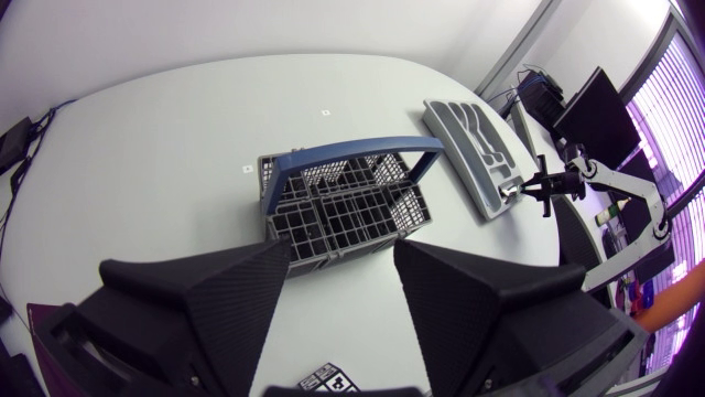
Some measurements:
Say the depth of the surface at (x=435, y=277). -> Roughly 6.9 centimetres.
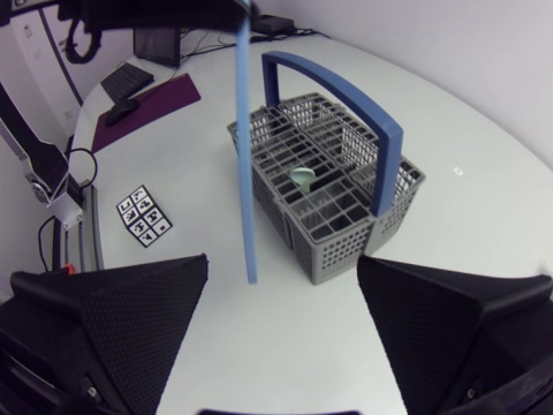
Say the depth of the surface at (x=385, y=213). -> Roughly 23.1 centimetres.
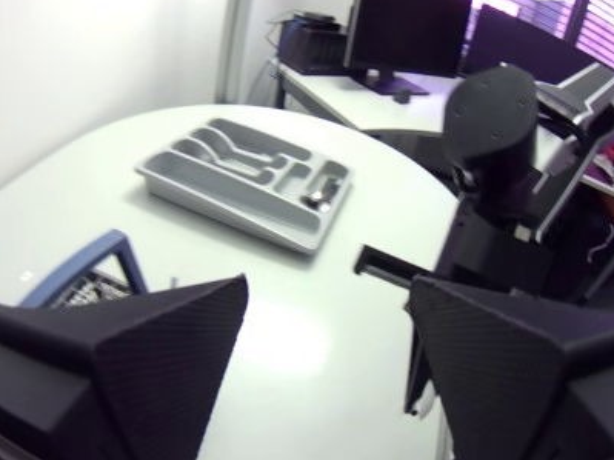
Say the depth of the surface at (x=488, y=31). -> Roughly 133.8 centimetres.
